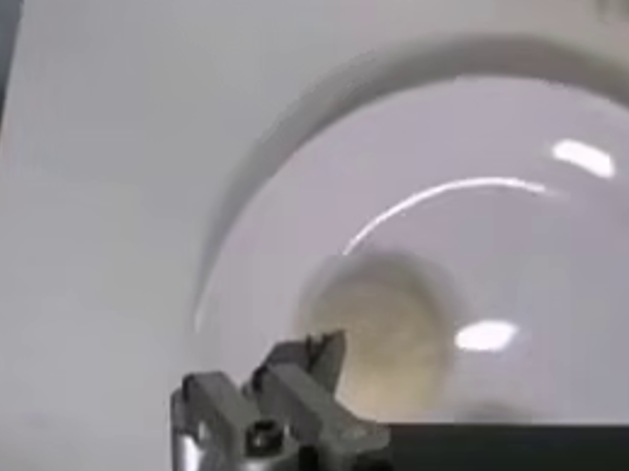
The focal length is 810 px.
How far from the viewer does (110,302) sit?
0.442m

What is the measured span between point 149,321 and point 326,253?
3.90 inches

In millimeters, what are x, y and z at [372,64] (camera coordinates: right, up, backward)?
(31, 90, -421)

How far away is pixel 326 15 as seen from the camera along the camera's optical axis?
42.0 centimetres

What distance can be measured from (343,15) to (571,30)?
0.403 feet

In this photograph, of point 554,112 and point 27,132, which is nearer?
point 554,112

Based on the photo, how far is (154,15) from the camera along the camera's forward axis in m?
0.426

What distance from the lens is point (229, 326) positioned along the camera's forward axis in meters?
0.415

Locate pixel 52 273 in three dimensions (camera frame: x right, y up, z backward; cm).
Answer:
(-13.0, -1.8, -44.3)

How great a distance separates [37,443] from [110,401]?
41 millimetres

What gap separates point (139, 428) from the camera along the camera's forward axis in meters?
0.448

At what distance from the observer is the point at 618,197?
0.409m

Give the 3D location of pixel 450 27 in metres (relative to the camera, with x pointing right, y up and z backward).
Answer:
(0.072, 0.110, -0.416)

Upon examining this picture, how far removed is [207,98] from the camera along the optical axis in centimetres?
42.9

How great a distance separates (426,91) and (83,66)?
0.175 metres

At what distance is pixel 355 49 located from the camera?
42.1 cm

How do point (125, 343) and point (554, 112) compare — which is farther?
point (125, 343)

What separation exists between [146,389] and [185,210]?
9.5 centimetres

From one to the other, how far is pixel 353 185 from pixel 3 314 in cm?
18.9

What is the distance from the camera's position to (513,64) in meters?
0.416
